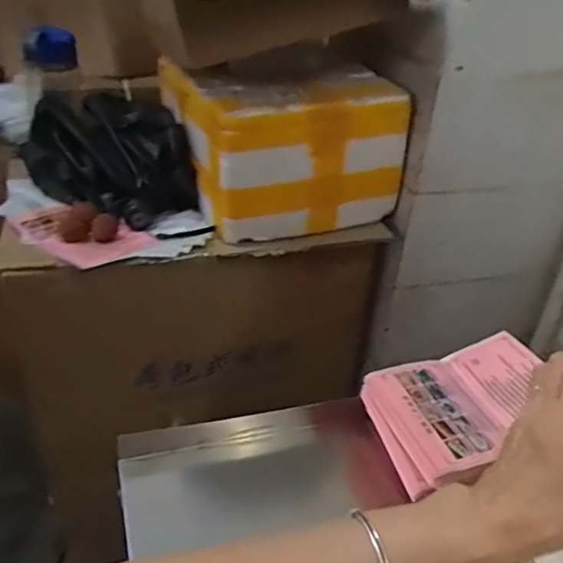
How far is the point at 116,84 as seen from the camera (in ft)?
3.237

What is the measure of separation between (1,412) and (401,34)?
2.875 feet

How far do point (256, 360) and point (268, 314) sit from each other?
9.5 centimetres

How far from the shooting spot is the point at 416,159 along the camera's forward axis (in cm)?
76.3

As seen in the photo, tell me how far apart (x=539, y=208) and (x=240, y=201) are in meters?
0.425

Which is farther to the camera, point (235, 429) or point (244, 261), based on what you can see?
point (244, 261)

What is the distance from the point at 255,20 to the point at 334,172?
0.718 feet

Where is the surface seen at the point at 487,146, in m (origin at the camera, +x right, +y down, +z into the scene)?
(0.263, -0.173, 0.751)

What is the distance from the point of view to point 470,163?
765mm

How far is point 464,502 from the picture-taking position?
35.9 cm

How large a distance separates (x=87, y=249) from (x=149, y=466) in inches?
11.08

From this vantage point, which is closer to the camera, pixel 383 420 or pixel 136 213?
pixel 383 420

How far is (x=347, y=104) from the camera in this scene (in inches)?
27.70

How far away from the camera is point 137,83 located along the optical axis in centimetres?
100.4

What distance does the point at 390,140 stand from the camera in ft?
2.465

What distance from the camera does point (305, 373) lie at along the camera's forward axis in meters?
0.920

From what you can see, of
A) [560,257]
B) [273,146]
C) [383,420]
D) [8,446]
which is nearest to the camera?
[383,420]

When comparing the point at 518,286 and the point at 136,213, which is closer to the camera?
the point at 136,213

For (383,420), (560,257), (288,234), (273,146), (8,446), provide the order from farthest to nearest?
1. (8,446)
2. (560,257)
3. (288,234)
4. (273,146)
5. (383,420)

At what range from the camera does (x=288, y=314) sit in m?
0.831

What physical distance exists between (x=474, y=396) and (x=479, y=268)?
0.341 meters

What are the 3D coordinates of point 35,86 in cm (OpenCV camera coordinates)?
(-44.1, -35.0, 105.6)

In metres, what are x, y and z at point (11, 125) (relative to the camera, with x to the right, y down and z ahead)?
(-0.453, -0.262, 0.988)
